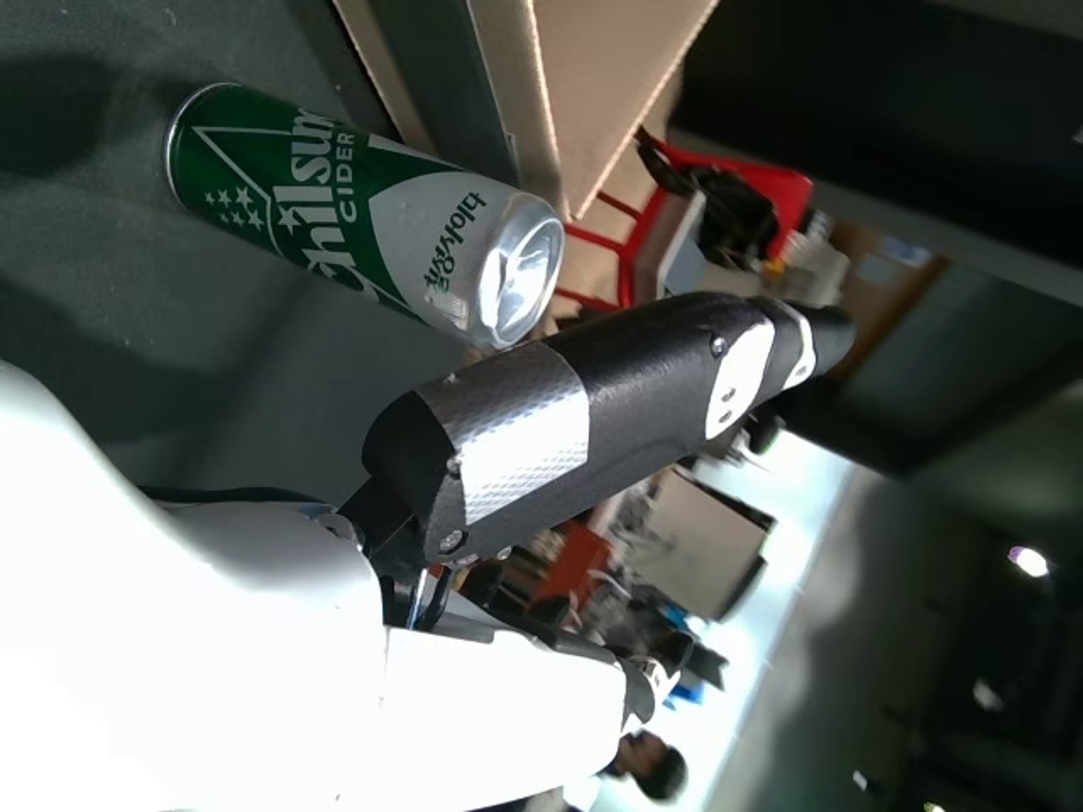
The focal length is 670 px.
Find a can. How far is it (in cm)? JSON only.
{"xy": [373, 229], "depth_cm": 20.2}
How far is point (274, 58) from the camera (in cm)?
24.9
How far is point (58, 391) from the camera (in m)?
0.23
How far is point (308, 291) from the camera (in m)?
0.33
